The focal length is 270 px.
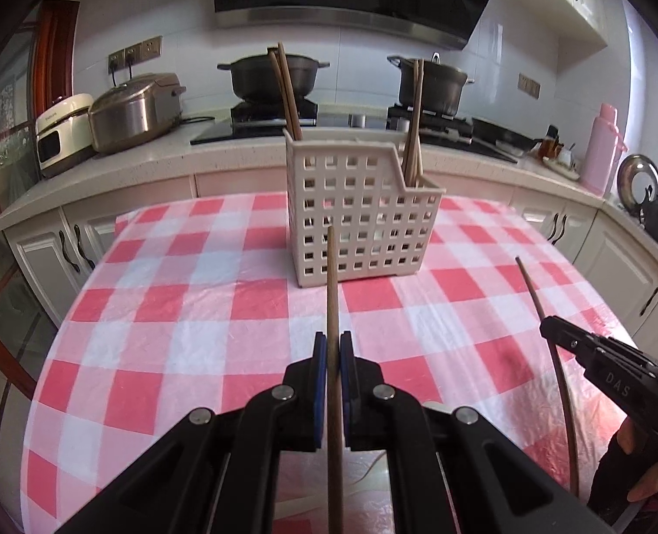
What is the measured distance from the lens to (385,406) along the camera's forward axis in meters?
0.07

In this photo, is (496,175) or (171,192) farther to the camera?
(496,175)

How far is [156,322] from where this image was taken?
0.742 ft

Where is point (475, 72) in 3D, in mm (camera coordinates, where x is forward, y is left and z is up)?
(822, -643, 873)

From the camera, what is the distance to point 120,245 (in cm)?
33.6

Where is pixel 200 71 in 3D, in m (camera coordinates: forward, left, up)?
(0.713, 0.480, 0.729)

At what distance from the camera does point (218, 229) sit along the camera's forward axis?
14.61 inches

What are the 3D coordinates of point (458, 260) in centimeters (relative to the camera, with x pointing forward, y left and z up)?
(33.5, -17.5, 0.9)

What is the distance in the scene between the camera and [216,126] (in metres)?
0.58

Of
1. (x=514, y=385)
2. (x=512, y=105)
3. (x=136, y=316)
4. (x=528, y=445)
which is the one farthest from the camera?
(x=512, y=105)

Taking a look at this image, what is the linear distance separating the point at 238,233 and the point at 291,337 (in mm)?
198

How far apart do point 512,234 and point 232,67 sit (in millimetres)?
740

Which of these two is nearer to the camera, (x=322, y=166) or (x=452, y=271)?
(x=322, y=166)

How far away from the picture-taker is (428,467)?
0.145ft

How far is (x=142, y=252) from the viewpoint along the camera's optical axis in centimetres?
31.9

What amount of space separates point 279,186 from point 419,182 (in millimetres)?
282

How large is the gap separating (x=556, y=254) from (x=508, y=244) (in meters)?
0.13

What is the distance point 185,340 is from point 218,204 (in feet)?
0.96

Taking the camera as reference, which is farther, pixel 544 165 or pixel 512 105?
pixel 512 105

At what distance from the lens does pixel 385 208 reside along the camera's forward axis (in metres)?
0.24

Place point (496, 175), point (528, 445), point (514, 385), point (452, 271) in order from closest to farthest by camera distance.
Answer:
point (528, 445), point (514, 385), point (452, 271), point (496, 175)

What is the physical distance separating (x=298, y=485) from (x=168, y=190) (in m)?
0.51

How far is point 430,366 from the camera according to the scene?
0.21 meters
